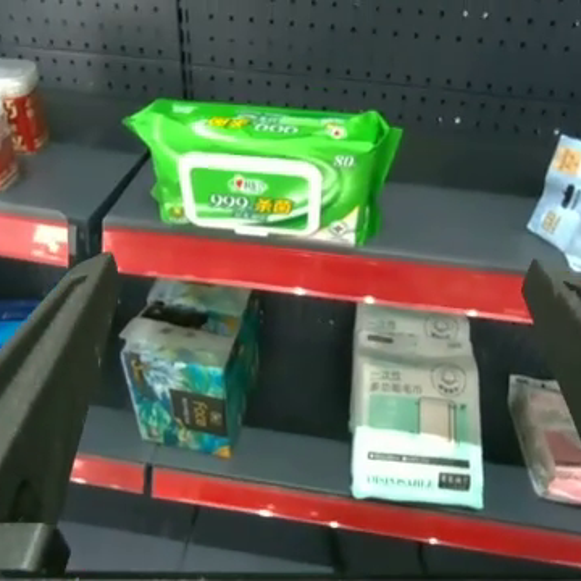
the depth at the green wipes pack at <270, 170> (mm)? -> 411
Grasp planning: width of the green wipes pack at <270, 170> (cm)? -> 10.5
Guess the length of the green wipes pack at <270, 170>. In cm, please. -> 18.8
